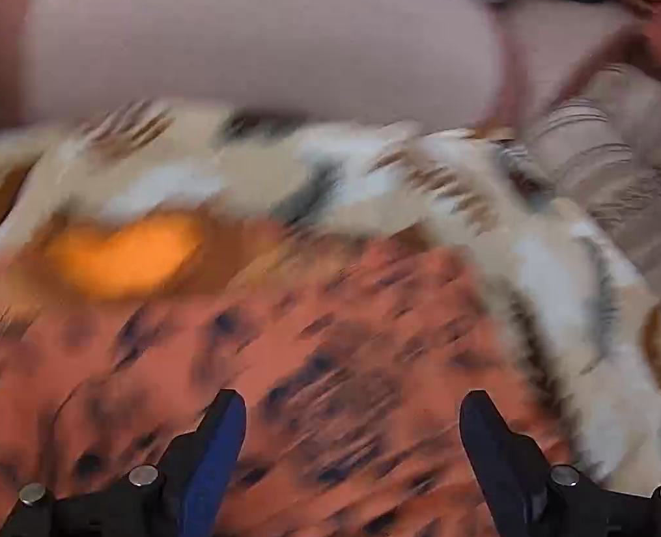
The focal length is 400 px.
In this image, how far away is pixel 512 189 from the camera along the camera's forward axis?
45.6 centimetres

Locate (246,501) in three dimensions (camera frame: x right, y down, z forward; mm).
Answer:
(-39, 103, 153)

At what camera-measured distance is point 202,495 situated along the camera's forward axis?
0.07m

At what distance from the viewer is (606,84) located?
0.54 meters

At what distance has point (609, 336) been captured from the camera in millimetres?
318

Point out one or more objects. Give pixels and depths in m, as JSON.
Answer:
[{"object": "garment", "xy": [284, 431], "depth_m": 0.180}]

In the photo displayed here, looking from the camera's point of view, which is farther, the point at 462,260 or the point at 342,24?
the point at 342,24

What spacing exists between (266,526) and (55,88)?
0.42 m

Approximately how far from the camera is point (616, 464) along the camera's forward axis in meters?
0.22

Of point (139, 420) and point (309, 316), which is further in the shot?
point (309, 316)

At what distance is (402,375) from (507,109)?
0.54 m

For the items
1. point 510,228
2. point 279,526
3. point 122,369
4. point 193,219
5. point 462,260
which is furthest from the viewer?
point 510,228

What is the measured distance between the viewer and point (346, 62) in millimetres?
429

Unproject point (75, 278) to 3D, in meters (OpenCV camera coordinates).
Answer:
(-0.153, 0.003, 0.204)

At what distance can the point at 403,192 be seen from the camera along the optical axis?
0.36 m

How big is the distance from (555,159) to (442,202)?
317 mm

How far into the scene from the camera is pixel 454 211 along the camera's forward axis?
0.37 meters

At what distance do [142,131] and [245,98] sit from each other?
12.6 centimetres
